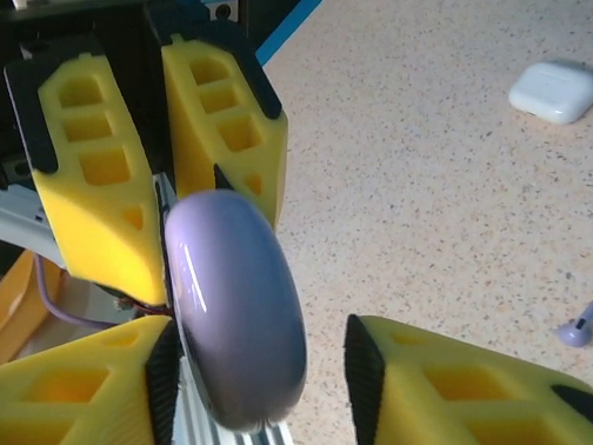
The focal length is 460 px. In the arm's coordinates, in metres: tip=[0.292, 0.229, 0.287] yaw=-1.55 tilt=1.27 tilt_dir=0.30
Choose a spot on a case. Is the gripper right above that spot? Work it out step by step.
Case: at (235, 321)
Going straight down, the gripper lands at: (261, 338)
Error right in the image ~ 0.007 m (measured in the arm's xy plane; from this camera angle, the point appears left of the landing spot)
Error up in the image ~ -0.002 m
Image right, in the arm's axes = (cos(yaw), sin(yaw)) = (cos(-1.55), sin(-1.55)) = (0.021, -1.000)
Image up, in the arm's axes = (-sin(yaw), cos(yaw)) = (1.000, 0.021)
Move = error right * image right + error up * image up = 0.007 * (0.021, -1.000) + (-0.002) * (1.000, 0.021) = (-0.002, -0.007) m
New position = tip + move = (0.292, 0.229) + (-0.002, -0.007) = (0.290, 0.222) m
Distance to move = sqrt((-0.002)**2 + (-0.007)**2) = 0.007 m
Lined up (within 0.02 m)? 0.007 < 0.02, so yes
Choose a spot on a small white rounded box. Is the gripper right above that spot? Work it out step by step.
Small white rounded box: at (555, 92)
Going straight down, the gripper lands at: (261, 338)
Error right in the image ~ 0.075 m
Error up in the image ~ 0.235 m
Image right, in the arm's axes = (cos(yaw), sin(yaw)) = (cos(-1.55), sin(-1.55)) = (0.021, -1.000)
Image up, in the arm's axes = (-sin(yaw), cos(yaw)) = (1.000, 0.021)
Move = error right * image right + error up * image up = 0.075 * (0.021, -1.000) + 0.235 * (1.000, 0.021) = (0.237, -0.070) m
New position = tip + move = (0.292, 0.229) + (0.237, -0.070) = (0.529, 0.159) m
Distance to move = sqrt(0.237**2 + (-0.070)**2) = 0.247 m
Lined up (within 0.02 m)? 0.247 >= 0.02, so no
